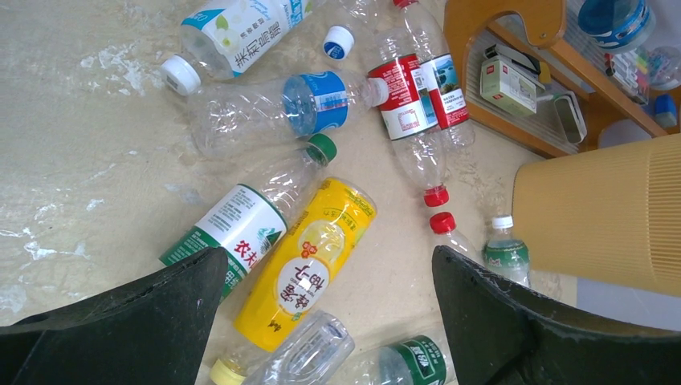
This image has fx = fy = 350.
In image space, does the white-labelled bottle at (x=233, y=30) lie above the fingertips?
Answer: Yes.
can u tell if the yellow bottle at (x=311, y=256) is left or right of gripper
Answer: Left.
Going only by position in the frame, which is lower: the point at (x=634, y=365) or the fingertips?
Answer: The point at (x=634, y=365).
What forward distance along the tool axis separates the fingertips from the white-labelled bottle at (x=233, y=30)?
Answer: 21.6cm.
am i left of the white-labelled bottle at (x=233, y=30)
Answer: No.
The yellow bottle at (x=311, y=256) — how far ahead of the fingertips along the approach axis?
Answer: 9.1cm.
